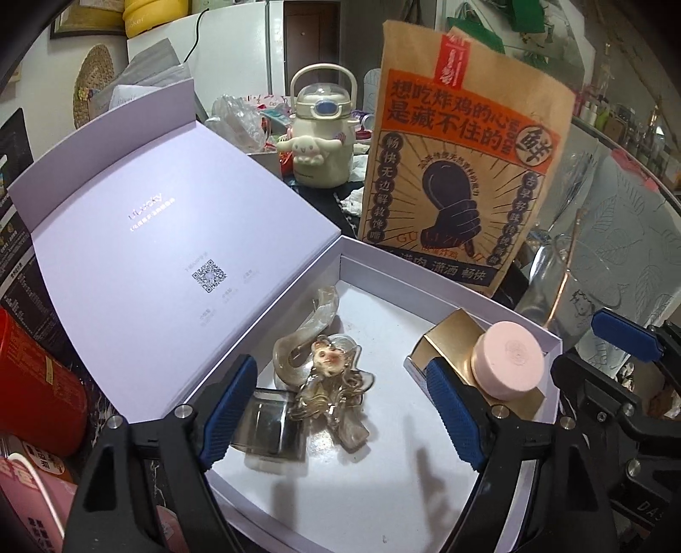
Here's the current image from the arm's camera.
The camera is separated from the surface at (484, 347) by 5.2 in.
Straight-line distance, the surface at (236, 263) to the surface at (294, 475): 6.1 in.
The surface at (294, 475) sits 5.8 in from the camera.
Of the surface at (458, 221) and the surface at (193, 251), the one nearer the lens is the surface at (193, 251).
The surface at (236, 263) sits 6.8 in from the camera.
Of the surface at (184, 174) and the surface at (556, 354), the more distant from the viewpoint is the surface at (184, 174).
